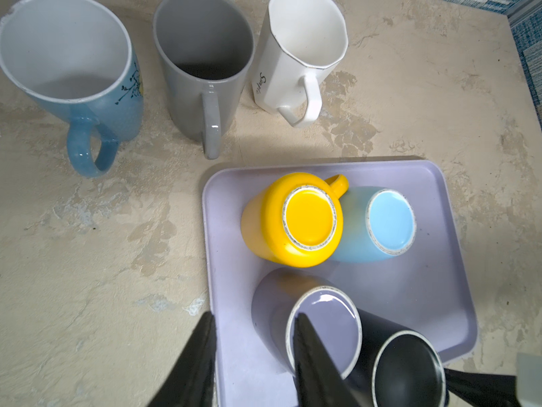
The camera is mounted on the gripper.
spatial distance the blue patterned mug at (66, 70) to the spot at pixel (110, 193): 11 cm
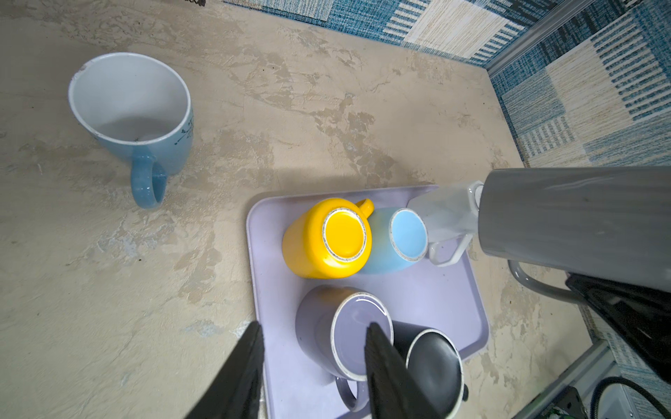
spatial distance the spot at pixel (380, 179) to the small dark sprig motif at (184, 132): 30 cm
